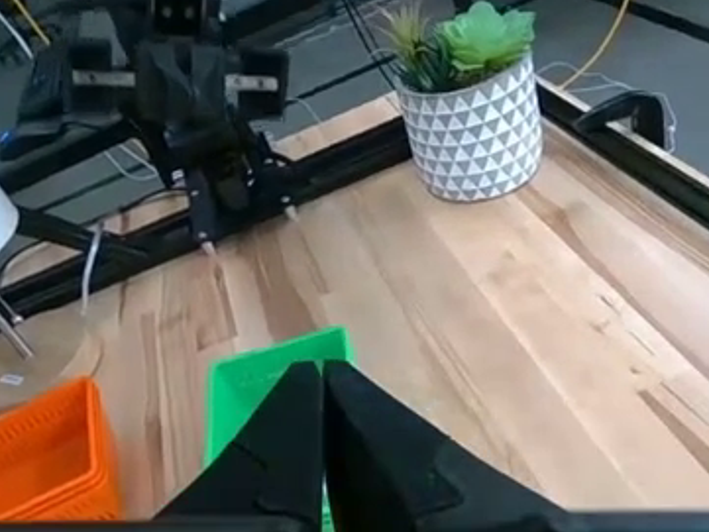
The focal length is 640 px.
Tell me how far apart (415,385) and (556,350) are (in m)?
0.110

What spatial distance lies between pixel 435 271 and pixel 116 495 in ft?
1.134

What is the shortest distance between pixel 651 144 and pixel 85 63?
1.727 ft

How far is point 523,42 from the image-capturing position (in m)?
0.616

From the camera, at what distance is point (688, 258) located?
1.811 ft

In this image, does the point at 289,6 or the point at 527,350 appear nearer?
the point at 527,350

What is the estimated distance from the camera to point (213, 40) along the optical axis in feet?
1.746

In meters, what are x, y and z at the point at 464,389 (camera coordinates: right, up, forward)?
(0.082, -0.096, 0.507)

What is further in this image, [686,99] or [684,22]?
[684,22]

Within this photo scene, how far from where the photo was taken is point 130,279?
2.455 ft

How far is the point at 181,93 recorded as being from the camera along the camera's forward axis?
50.1 centimetres

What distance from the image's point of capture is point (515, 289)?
575 mm

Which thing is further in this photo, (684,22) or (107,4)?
(684,22)

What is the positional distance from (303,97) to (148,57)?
8.359 feet

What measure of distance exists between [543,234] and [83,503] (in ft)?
1.508

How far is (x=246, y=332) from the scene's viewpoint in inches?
24.47

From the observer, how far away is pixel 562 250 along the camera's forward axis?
0.596 meters

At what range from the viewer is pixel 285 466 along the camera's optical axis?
67 millimetres

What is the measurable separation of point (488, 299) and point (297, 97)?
101.48 inches

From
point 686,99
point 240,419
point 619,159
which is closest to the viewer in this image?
point 240,419

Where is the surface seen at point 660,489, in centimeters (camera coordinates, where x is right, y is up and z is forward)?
(18.4, -13.7, 41.4)

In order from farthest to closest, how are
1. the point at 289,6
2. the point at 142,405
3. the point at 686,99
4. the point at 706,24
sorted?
1. the point at 706,24
2. the point at 686,99
3. the point at 289,6
4. the point at 142,405

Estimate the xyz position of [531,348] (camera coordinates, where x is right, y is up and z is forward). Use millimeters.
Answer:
(135, -65, 522)
